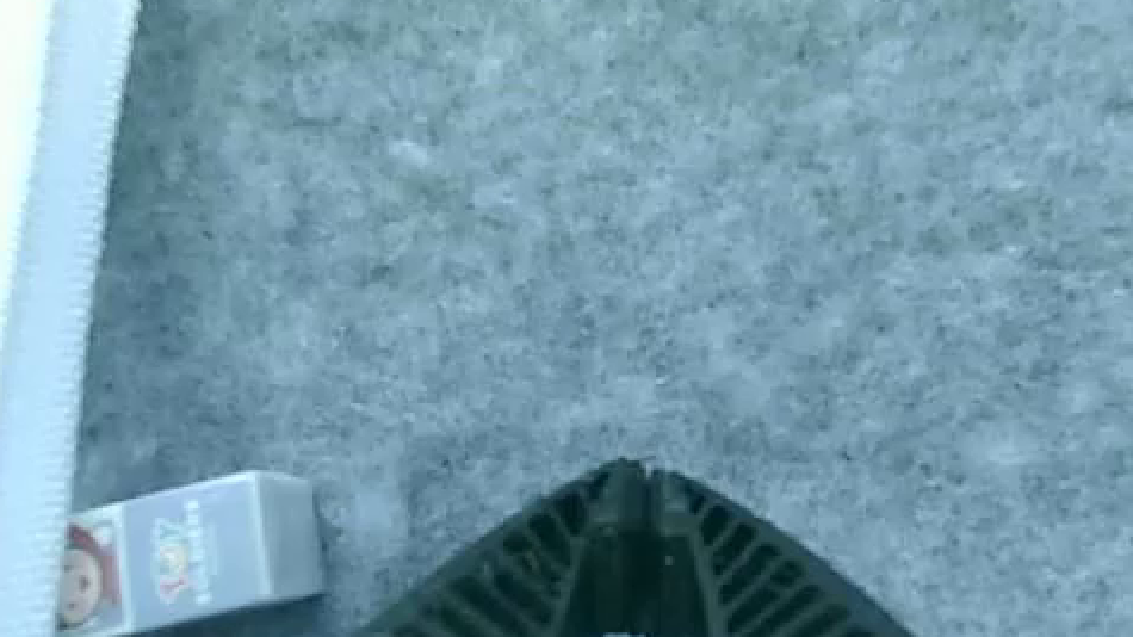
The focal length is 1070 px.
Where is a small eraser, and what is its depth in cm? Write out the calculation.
Location: (182, 557)
Opposite edges: (167, 491), (196, 619)
Size in the image = √((196 - 167)² + (619 - 491)²) = 131 px
True size ≈ 1.6 cm
Depth = focal length · true size / size in the image = 1070 · 1.6 / 131 = 13.1 cm
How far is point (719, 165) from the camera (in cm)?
15.0
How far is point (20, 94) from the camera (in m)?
0.127
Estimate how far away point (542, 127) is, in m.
0.153
